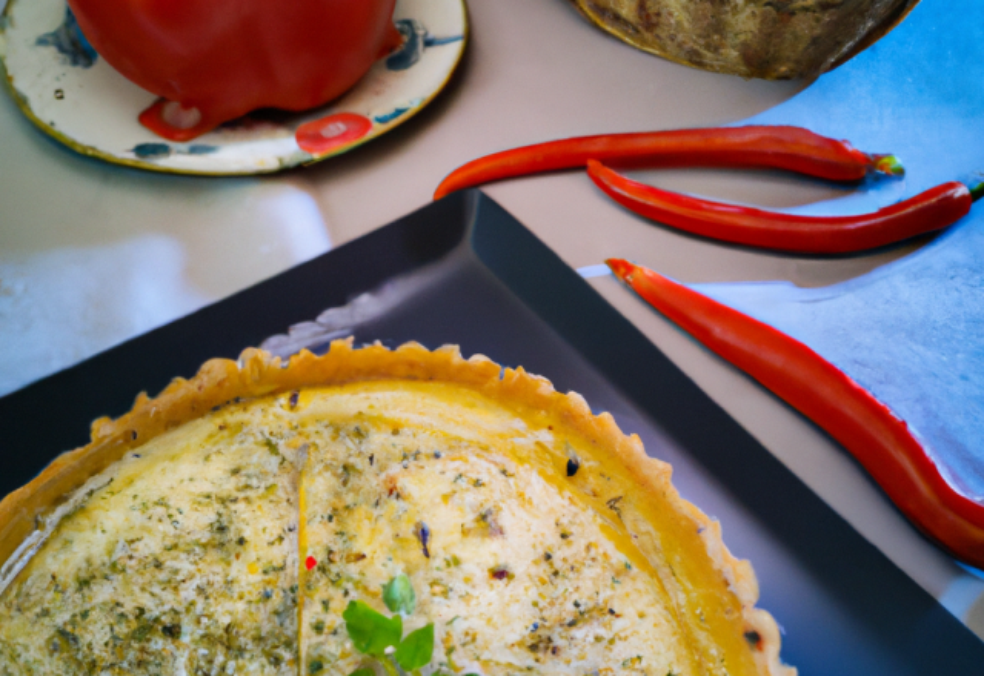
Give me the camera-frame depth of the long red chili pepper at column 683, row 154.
0.255 m
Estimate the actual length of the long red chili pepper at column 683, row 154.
0.130 m
